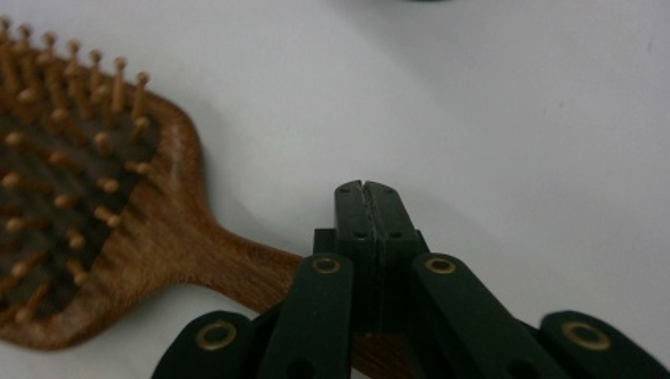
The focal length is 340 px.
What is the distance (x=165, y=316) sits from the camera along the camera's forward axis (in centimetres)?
10.3

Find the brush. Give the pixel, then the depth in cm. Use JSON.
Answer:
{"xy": [95, 196], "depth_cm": 9.0}

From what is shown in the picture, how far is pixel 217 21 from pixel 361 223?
11.0 cm

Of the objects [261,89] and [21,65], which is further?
[261,89]

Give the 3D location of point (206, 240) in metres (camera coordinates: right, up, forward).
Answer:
(-0.033, -0.014, 0.089)

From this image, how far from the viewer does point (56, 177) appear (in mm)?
89

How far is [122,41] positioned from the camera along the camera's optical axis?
0.442 feet

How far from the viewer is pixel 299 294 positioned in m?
0.06

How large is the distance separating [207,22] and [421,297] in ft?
0.44

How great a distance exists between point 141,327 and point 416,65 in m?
0.14

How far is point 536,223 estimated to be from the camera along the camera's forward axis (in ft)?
0.40

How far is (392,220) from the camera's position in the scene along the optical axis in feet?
0.27

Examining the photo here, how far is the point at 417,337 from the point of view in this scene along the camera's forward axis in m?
0.07

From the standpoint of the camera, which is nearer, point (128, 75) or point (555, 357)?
point (555, 357)

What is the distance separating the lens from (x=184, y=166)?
115mm

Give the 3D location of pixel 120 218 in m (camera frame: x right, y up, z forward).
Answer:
(-0.057, -0.008, 0.091)

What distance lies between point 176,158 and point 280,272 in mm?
57
